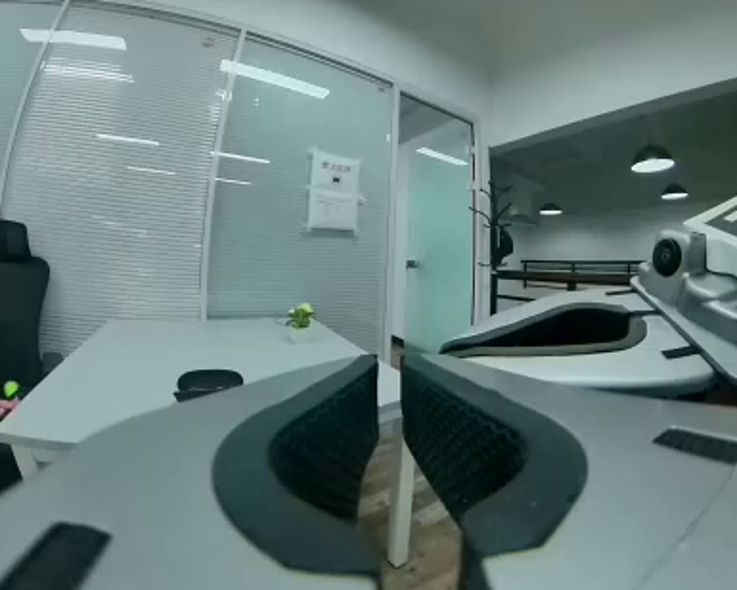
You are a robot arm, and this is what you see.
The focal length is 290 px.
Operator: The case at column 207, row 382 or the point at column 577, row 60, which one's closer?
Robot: The case at column 207, row 382.
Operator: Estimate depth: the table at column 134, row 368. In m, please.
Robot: 0.72 m.
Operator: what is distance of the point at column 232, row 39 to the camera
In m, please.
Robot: 1.11 m.
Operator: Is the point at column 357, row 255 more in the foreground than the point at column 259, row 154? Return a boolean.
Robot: False
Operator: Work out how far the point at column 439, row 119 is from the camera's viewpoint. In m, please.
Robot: 1.98 m.
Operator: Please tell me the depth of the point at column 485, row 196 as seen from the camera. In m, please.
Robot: 2.23 m.
